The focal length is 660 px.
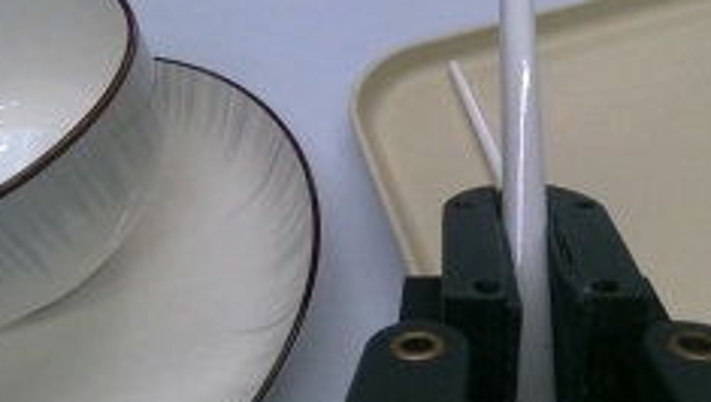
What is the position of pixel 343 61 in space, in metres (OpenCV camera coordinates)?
(-0.004, -0.057, 0.273)

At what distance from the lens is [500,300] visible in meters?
0.075

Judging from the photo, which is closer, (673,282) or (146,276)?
(673,282)

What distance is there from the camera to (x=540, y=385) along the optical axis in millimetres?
82

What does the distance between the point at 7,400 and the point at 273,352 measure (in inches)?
3.05

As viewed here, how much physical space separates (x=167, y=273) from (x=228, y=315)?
2.7cm

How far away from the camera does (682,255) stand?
0.619ft

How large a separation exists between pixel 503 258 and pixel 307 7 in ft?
0.789

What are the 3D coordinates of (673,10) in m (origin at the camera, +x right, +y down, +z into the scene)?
(0.135, -0.081, 0.263)

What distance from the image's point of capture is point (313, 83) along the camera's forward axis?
0.267 m

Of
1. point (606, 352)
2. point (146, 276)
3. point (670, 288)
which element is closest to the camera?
point (606, 352)

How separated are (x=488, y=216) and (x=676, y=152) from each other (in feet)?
0.500

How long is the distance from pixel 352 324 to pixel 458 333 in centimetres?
12.5

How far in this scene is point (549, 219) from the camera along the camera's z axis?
9.5cm

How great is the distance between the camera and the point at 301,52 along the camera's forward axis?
0.280 meters

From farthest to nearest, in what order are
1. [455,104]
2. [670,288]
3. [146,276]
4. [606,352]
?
[455,104] > [146,276] > [670,288] > [606,352]

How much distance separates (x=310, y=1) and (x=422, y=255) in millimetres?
154

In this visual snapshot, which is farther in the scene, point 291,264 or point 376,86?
point 376,86

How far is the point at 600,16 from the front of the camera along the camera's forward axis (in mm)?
261

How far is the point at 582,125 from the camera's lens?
0.229m

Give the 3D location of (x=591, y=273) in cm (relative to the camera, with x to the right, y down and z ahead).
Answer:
(2.9, 0.9, 7.7)

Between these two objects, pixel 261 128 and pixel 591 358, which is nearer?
pixel 591 358

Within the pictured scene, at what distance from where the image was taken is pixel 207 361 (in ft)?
0.610
